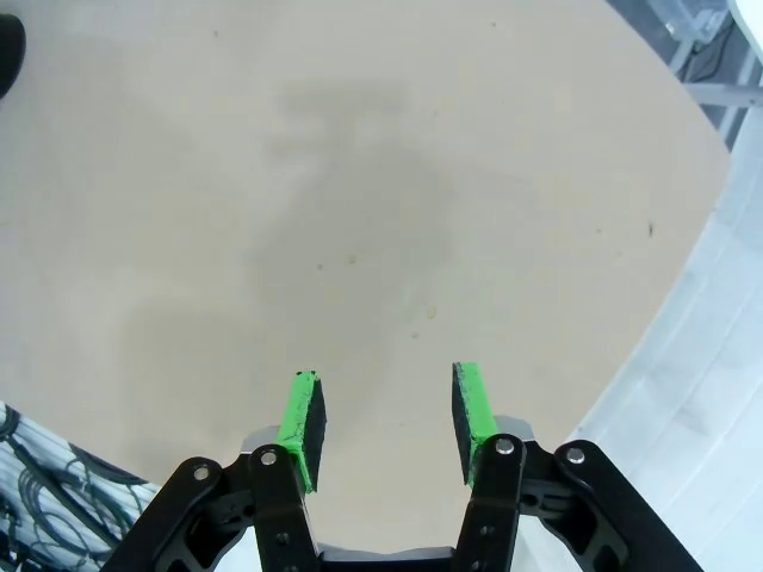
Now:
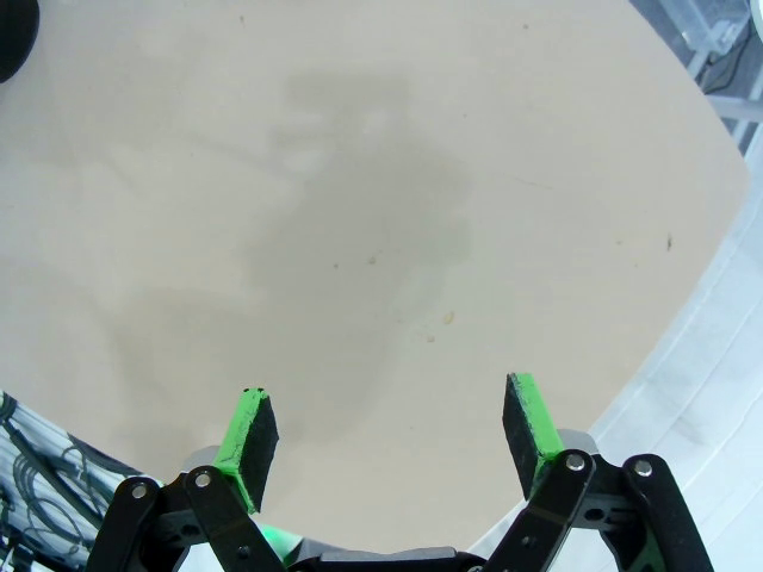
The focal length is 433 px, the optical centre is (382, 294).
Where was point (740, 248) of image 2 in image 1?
[734, 236]
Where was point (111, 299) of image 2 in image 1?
[106, 309]
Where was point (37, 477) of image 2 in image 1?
[42, 491]
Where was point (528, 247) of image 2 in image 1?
[508, 241]
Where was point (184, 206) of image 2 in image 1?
[172, 216]
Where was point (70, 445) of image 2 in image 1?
[73, 457]
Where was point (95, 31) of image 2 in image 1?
[81, 52]
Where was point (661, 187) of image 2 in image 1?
[639, 176]
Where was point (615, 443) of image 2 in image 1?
[619, 438]
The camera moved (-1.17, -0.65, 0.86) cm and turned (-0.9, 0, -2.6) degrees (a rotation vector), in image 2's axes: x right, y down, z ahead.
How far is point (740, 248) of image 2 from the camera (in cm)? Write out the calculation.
Same point in image 1: (734, 236)
Lens distortion: too large to triangulate
Estimated depth ≈ 118.7 cm
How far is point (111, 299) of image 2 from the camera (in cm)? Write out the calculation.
Same point in image 1: (106, 309)
Lens distortion: too large to triangulate
Estimated depth ≈ 28.9 cm
